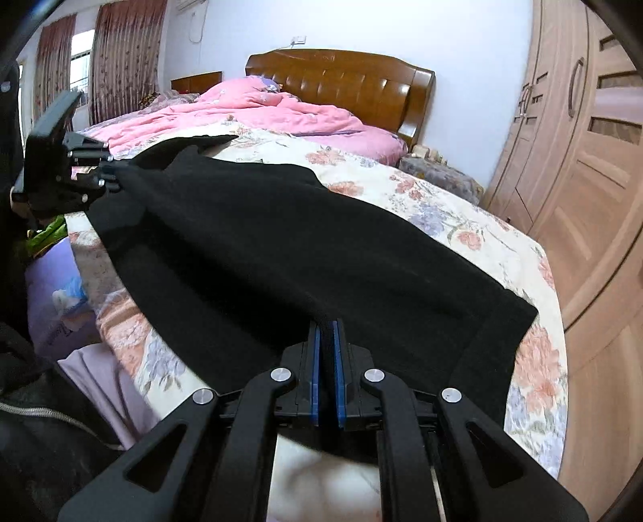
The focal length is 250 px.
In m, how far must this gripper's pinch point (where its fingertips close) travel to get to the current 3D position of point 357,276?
0.07

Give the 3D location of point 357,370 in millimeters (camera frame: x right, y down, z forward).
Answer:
(12, 36, 81)

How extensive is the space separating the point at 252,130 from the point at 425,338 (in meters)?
0.77

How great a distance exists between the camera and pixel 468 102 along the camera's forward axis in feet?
3.81

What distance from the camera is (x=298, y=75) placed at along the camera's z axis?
5.230ft

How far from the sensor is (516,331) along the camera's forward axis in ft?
0.49

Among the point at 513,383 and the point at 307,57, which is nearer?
the point at 513,383

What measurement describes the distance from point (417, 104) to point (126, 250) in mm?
1741

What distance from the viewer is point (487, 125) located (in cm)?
117.5

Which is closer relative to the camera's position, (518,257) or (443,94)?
(518,257)

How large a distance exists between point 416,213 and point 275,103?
1.50 metres

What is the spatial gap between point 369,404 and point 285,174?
317 millimetres

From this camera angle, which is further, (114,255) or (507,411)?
(114,255)

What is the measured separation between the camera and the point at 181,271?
178 millimetres

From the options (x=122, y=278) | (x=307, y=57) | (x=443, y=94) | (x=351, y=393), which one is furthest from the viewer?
(x=307, y=57)

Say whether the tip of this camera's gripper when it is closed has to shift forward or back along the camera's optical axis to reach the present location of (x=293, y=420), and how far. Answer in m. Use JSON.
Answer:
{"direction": "back", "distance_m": 0.066}

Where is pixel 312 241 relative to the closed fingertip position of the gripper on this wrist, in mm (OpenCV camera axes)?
(-10, -57, 70)

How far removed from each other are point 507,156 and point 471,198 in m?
0.36

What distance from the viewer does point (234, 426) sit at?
54 mm

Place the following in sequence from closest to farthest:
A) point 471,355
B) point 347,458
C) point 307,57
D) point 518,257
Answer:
1. point 347,458
2. point 471,355
3. point 518,257
4. point 307,57

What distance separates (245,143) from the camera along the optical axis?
1.779 feet

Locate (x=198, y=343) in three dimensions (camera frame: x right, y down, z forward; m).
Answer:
(-0.085, 0.053, 0.148)

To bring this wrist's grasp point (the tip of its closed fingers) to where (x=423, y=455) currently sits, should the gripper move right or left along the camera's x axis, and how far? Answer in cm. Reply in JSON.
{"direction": "right", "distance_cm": 2.2}

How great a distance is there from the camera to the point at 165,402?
0.13 m

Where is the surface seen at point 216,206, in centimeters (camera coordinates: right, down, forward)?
(-9.8, -5.5, 20.9)

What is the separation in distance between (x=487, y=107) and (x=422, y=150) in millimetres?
587

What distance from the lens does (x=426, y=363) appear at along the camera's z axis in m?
0.14
